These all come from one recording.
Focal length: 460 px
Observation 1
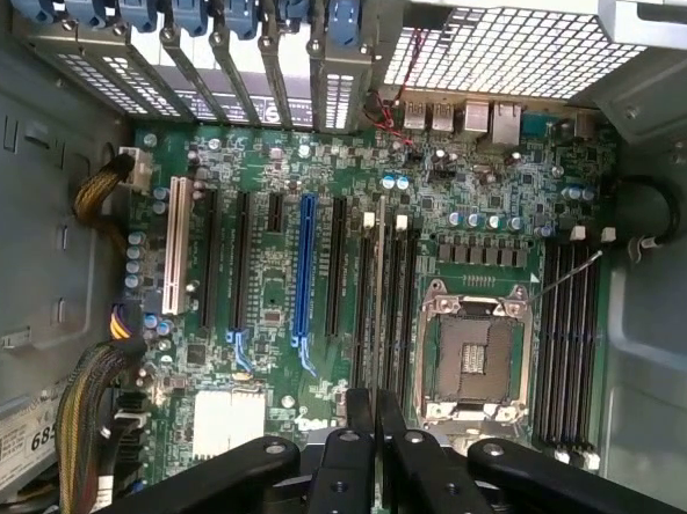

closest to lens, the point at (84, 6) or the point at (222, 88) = point at (84, 6)
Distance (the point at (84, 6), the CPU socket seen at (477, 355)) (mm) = 281
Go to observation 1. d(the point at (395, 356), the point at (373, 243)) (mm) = 76
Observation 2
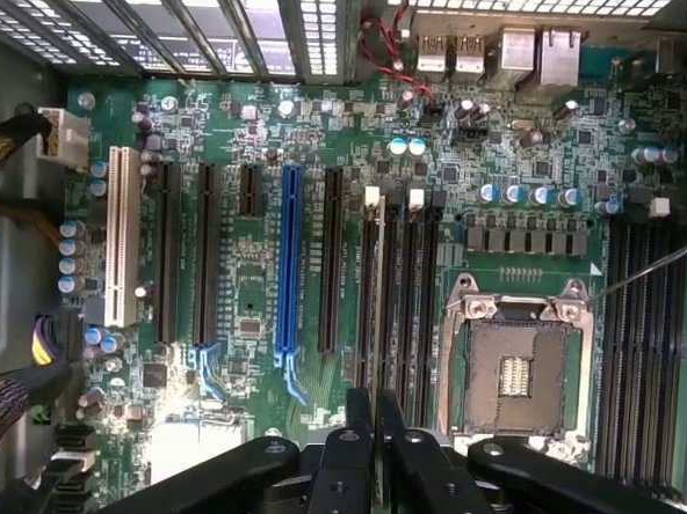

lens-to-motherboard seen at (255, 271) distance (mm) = 229
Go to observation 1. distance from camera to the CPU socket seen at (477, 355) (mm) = 303
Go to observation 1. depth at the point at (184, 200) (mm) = 281
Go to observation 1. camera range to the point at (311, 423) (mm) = 299
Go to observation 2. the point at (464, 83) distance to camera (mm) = 225
